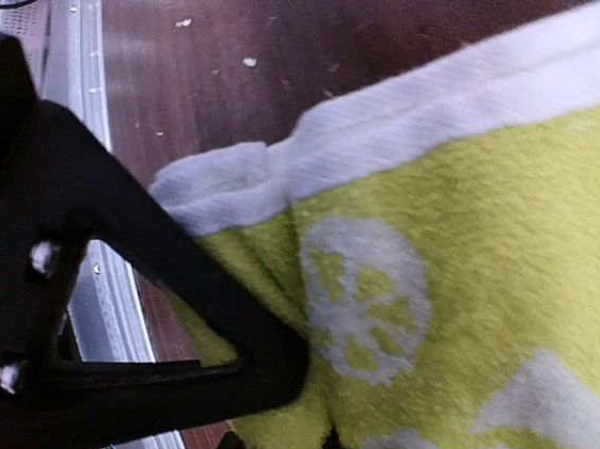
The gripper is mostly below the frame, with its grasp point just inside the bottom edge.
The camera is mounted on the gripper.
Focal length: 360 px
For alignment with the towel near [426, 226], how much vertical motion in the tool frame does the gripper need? Approximately 70 mm up.
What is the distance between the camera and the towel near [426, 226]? Estimated at 52 mm.
